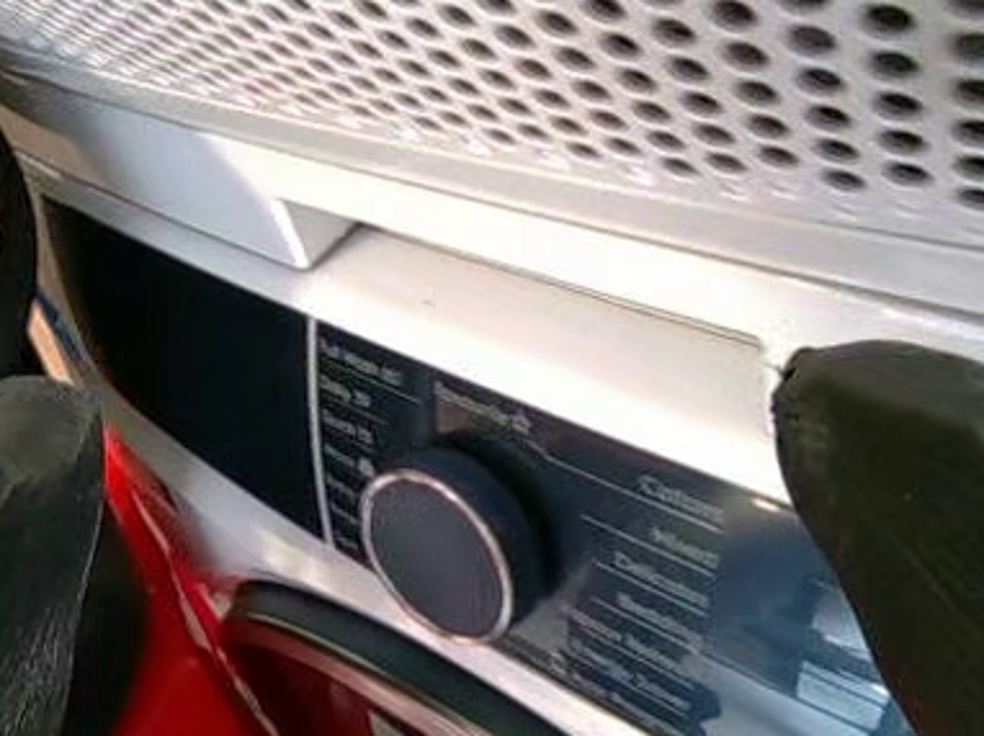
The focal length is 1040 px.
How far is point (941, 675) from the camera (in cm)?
7.7
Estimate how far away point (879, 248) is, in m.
0.14
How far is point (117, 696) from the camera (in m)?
0.41
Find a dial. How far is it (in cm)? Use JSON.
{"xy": [452, 541], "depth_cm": 24.3}
